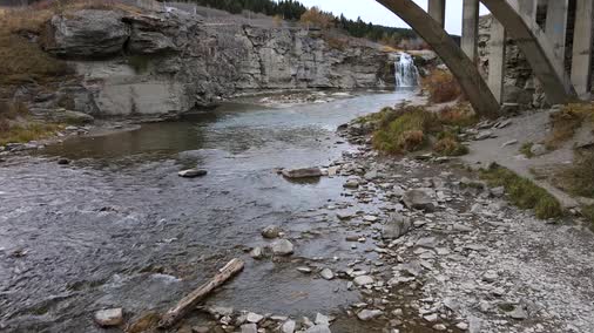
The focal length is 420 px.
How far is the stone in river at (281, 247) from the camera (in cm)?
647.7
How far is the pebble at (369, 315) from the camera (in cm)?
467.4
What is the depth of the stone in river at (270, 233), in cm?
712.1
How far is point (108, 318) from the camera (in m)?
4.730
